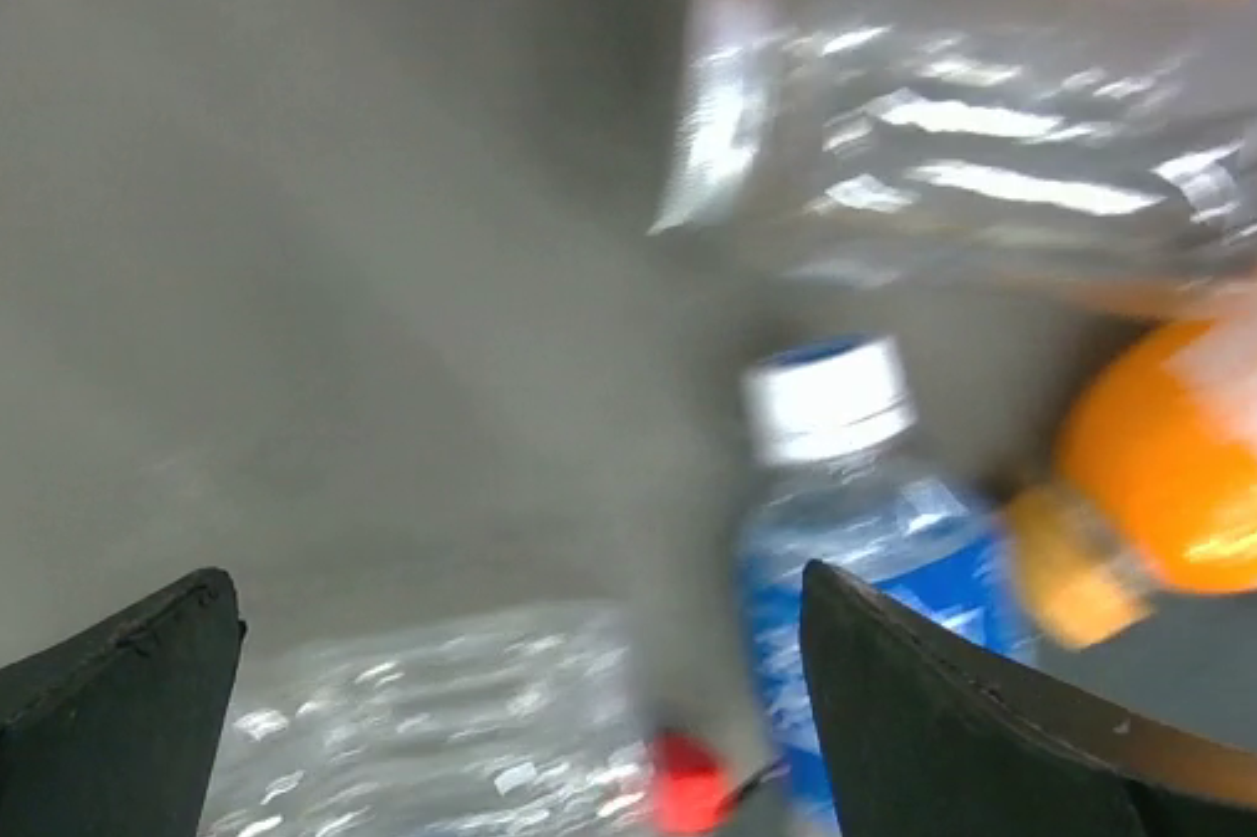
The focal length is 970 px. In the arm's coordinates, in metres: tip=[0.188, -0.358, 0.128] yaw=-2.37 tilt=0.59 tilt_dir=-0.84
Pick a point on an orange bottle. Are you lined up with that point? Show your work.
Orange bottle: at (1166, 495)
Spot straight below the gripper: (505, 422)
Offset right in the image: about 0.149 m
Offset up in the image: about -0.009 m
Image right, in the arm's axes = (cos(yaw), sin(yaw)) = (cos(-2.37), sin(-2.37)) = (-0.717, -0.697)
Image up, in the arm's axes = (-sin(yaw), cos(yaw)) = (0.697, -0.717)
Move = offset right * image right + offset up * image up = 0.149 * (-0.717, -0.697) + (-0.009) * (0.697, -0.717) = (-0.113, -0.097) m
New position = tip + move = (0.188, -0.358) + (-0.113, -0.097) = (0.075, -0.455) m
Length of the move = sqrt((-0.113)^2 + (-0.097)^2) = 0.149 m
Lined up (within 0.02 m)? 0.149 >= 0.02, so no
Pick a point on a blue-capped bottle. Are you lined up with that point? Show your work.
Blue-capped bottle: at (855, 502)
Spot straight below the gripper: (505, 422)
Offset right in the image: about 0.079 m
Offset up in the image: about -0.010 m
Image right, in the arm's axes = (cos(yaw), sin(yaw)) = (cos(-2.37), sin(-2.37)) = (-0.717, -0.697)
Image up, in the arm's axes = (-sin(yaw), cos(yaw)) = (0.697, -0.717)
Move = offset right * image right + offset up * image up = 0.079 * (-0.717, -0.697) + (-0.010) * (0.697, -0.717) = (-0.064, -0.048) m
New position = tip + move = (0.188, -0.358) + (-0.064, -0.048) = (0.124, -0.406) m
Length of the move = sqrt((-0.064)^2 + (-0.048)^2) = 0.080 m
Lined up (within 0.02 m)? 0.080 >= 0.02, so no
